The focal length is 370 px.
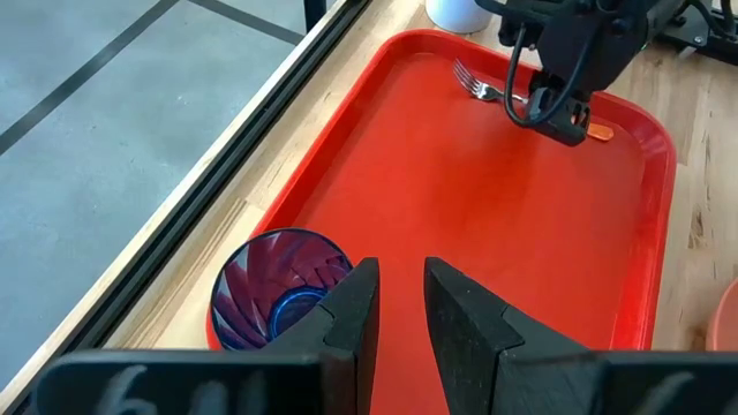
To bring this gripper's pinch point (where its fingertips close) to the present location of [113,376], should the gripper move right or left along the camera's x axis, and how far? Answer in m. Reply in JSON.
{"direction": "left", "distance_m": 0.035}

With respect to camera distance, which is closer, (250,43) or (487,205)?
(487,205)

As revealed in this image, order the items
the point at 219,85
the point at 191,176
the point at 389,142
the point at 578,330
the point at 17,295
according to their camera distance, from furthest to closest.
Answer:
the point at 219,85
the point at 17,295
the point at 389,142
the point at 191,176
the point at 578,330

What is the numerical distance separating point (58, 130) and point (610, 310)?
182.4 centimetres

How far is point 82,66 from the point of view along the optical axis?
156.5 centimetres

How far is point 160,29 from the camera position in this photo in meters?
1.689

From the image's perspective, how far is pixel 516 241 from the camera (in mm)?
375

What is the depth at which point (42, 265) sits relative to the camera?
118.2 cm

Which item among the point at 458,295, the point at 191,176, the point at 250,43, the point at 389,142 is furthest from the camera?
the point at 250,43

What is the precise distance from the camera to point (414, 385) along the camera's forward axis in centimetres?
31.1

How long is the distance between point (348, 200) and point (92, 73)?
1.733 m

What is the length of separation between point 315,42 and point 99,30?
1.763 metres

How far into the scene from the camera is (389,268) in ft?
1.166

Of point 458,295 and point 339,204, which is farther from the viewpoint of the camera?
point 339,204

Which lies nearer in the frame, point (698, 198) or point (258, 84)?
point (698, 198)

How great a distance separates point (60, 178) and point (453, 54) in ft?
4.882

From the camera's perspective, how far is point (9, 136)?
1392 millimetres

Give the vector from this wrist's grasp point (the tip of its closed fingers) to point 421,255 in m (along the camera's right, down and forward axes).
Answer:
(0.038, 0.024, 0.254)

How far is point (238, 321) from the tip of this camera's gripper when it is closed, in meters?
0.156

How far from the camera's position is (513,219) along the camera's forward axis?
38.5 cm

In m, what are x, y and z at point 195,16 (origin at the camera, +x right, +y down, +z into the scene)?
(-0.829, -0.913, 1.736)

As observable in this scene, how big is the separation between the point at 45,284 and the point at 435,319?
150.1 centimetres

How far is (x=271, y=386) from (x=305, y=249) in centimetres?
21.7

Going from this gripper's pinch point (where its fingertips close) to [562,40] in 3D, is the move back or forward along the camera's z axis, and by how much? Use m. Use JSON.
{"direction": "forward", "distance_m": 0.151}

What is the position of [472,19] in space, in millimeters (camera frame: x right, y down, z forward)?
(132, -253, 489)

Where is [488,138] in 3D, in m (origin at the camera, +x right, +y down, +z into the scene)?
(0.134, -0.083, 0.429)

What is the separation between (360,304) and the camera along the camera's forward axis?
0.244ft
